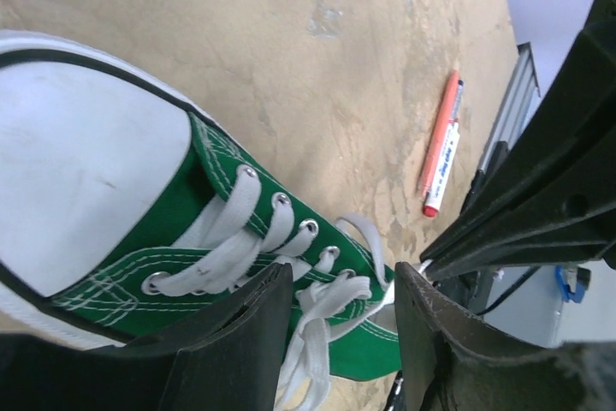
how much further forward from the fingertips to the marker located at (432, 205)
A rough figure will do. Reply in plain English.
146 millimetres ahead.
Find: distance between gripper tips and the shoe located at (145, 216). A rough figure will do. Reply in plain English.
Looks like 72 millimetres.
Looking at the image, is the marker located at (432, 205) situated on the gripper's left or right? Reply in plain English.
That's right.
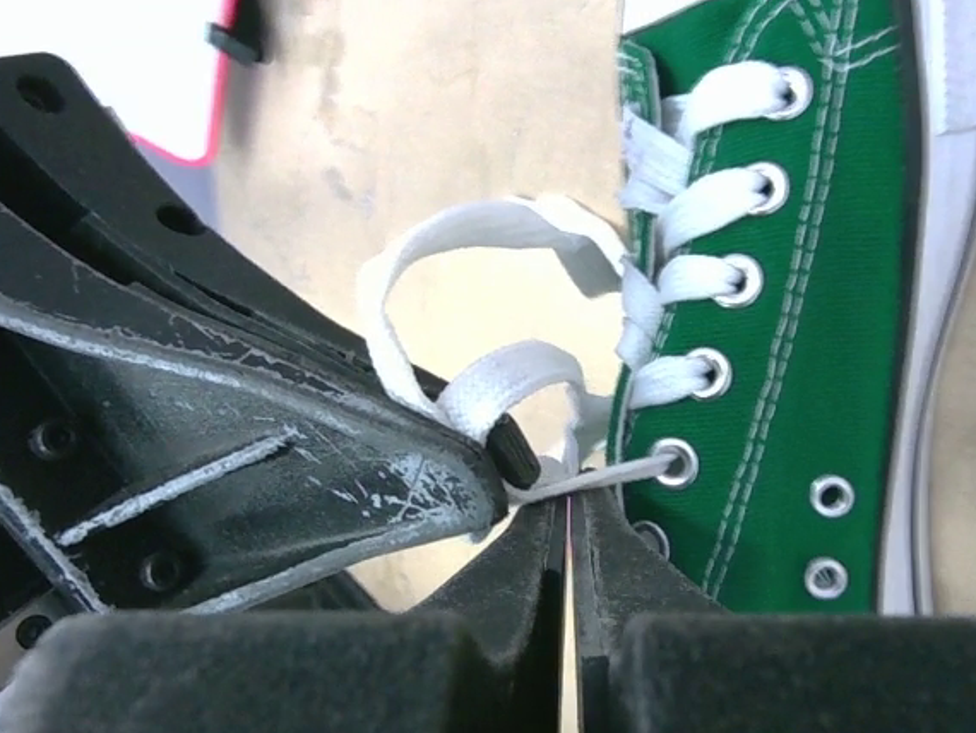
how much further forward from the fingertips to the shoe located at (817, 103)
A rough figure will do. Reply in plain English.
42 millimetres ahead.
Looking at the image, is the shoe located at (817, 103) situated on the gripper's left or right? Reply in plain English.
That's right.
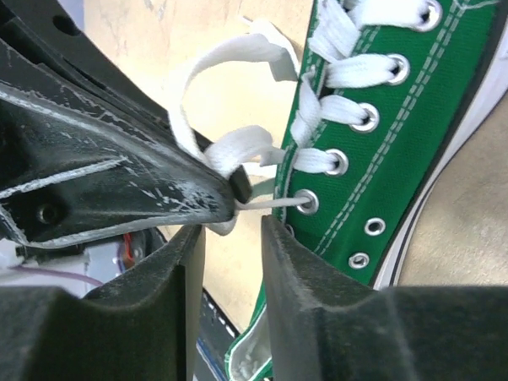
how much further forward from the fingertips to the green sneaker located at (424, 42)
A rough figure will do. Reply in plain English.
21 millimetres ahead.
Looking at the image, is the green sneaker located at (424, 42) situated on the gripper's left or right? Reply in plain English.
That's right.
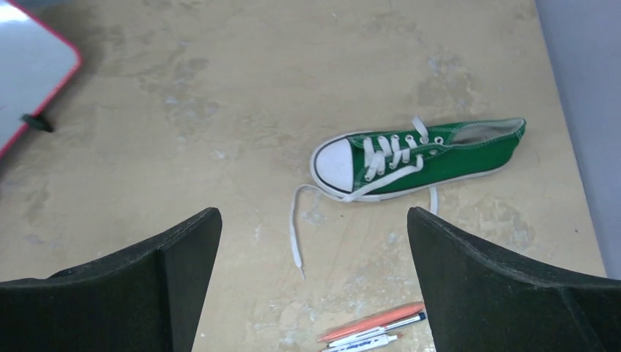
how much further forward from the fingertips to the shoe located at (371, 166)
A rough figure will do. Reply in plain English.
181 millimetres ahead.
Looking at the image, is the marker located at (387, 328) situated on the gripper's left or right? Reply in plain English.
That's right.
